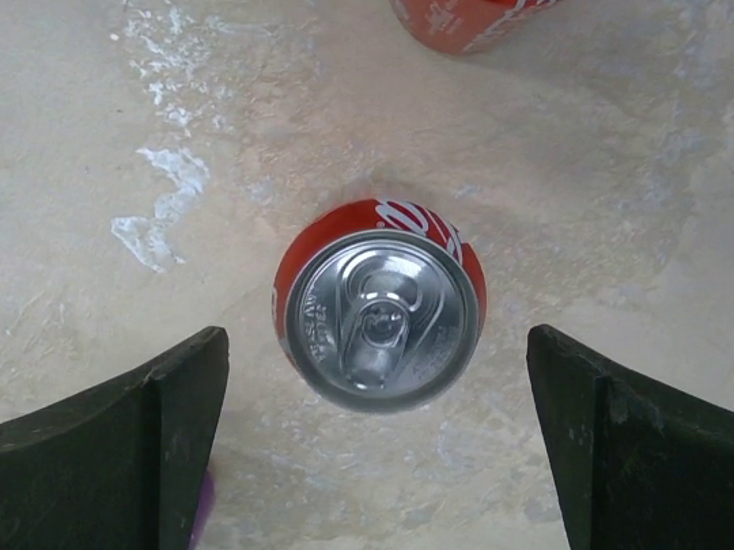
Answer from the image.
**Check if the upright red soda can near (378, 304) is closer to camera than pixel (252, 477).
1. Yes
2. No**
1

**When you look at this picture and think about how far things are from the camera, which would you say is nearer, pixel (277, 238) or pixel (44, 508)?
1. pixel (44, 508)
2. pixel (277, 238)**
1

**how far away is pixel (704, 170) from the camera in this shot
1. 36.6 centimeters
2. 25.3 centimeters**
2

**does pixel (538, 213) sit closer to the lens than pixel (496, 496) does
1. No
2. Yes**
2

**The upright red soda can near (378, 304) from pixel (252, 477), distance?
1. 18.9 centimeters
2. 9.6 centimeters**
1

